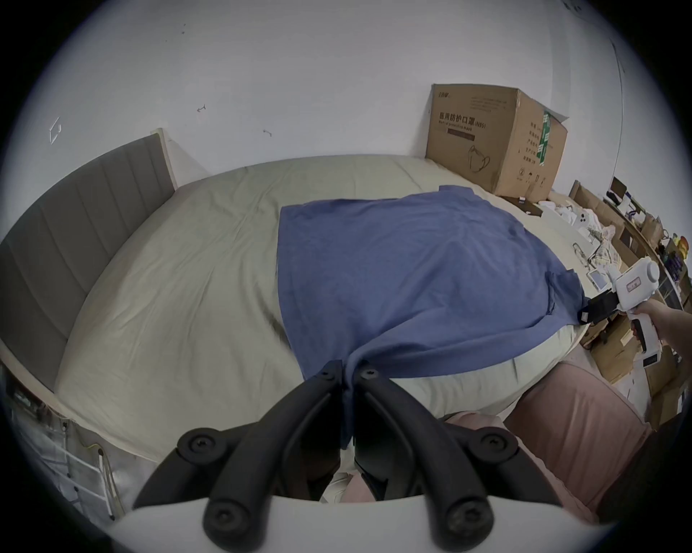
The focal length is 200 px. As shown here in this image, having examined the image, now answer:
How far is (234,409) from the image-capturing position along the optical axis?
0.169 metres

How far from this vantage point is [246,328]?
0.799 ft

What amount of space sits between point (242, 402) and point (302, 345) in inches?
3.82

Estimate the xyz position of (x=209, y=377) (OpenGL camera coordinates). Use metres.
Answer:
(-0.164, -0.120, -0.191)

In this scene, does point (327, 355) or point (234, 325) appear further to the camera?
point (234, 325)

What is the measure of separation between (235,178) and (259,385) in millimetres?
887

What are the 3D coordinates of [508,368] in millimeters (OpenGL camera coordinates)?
(219, -123, -202)

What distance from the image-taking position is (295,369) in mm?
208

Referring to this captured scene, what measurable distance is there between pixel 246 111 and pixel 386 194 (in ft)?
2.831

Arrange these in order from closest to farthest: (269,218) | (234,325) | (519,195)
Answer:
1. (234,325)
2. (269,218)
3. (519,195)

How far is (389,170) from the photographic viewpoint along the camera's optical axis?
0.757m

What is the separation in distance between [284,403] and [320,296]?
0.194 m

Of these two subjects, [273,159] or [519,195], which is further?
[273,159]

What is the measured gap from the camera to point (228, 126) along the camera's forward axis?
2.436 feet

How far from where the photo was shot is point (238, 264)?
1.092 feet

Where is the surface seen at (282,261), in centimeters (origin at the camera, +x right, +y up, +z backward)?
(-10.4, 2.6, -32.5)

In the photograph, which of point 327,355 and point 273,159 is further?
point 273,159

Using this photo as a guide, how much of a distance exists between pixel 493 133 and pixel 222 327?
1084 mm

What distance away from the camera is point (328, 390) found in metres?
0.079

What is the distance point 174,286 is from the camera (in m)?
0.294

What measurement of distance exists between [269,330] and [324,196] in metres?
0.408

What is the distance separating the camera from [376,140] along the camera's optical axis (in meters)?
0.990

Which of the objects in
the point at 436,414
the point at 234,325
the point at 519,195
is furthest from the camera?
the point at 519,195
